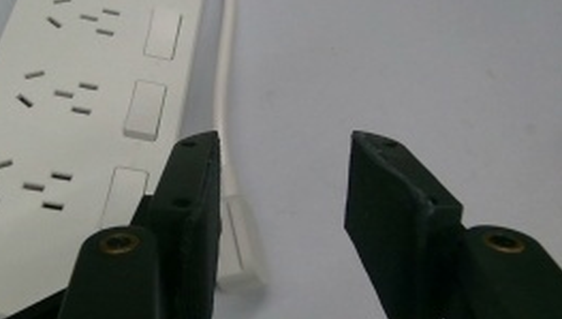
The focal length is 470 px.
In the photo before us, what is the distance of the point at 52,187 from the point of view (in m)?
0.18

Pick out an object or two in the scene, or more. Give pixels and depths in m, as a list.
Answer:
- white power strip (67, 103): 0.193 m
- white plug (248, 255): 0.175 m

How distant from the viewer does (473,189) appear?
26.2 cm

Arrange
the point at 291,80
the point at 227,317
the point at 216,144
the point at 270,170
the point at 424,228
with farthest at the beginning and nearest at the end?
1. the point at 291,80
2. the point at 270,170
3. the point at 227,317
4. the point at 216,144
5. the point at 424,228

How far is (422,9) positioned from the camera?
316 mm

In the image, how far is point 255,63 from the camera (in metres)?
0.26

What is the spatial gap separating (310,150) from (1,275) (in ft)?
0.49

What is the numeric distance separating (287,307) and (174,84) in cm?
11.3

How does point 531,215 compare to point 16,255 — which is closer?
point 16,255

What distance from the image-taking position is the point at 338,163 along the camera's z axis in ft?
0.80

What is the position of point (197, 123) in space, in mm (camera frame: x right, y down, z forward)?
(-42, -18, 232)

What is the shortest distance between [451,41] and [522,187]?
103 millimetres

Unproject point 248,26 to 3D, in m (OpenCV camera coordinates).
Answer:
(-0.019, -0.076, 0.268)

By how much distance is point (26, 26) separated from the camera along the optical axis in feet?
0.67

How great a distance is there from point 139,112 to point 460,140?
0.598ft

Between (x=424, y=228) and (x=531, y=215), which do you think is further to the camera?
(x=531, y=215)

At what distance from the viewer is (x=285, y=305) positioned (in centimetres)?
20.6

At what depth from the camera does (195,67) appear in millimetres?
245
